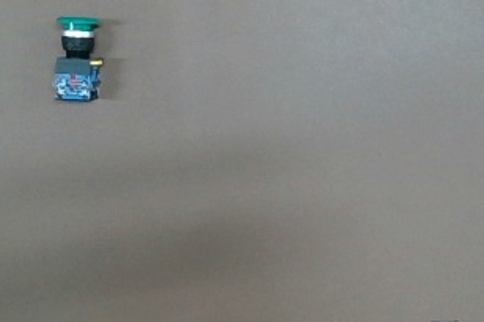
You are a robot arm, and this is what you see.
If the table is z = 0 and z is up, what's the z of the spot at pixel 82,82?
It's 2.8 cm up.
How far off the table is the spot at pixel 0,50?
Its height is 0.0 cm.
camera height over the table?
The camera is at 58.8 cm.
